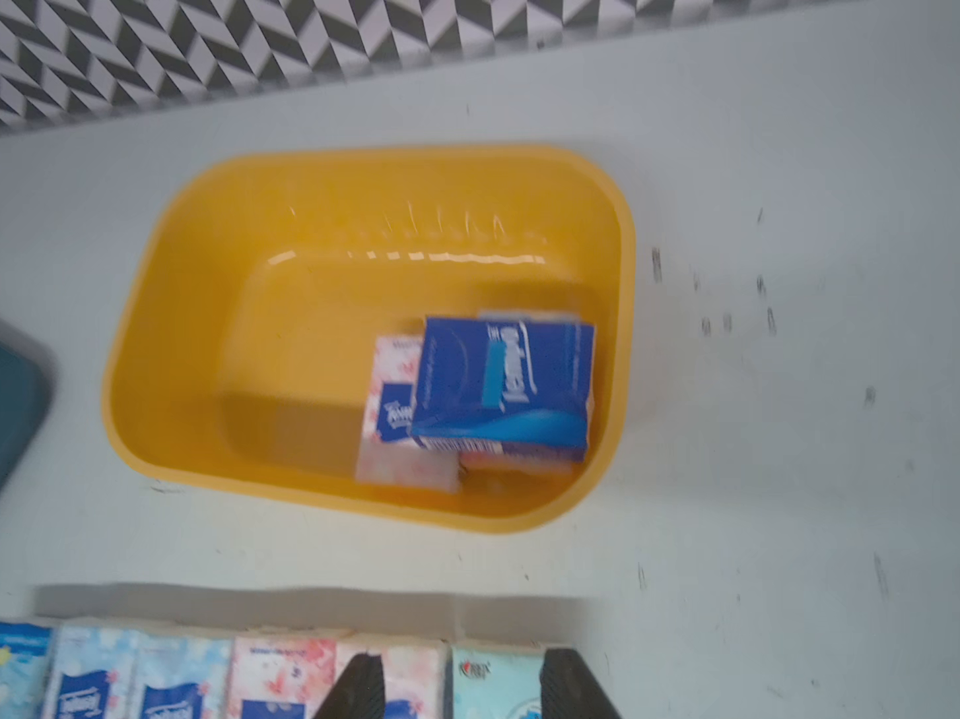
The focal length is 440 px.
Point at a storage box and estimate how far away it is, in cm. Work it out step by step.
Position in the image: (152, 343)
Opposite edges: (136, 278), (629, 358)
Apparent size = √((629 - 136)² + (358 - 278)²) = 499 px
Physical size ≈ 24.0 cm
Distance = focal length × physical size / apparent size = 440 × 24.0 / 499 = 21.2 cm
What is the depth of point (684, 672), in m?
0.195
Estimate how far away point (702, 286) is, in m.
0.239
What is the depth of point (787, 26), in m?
0.274
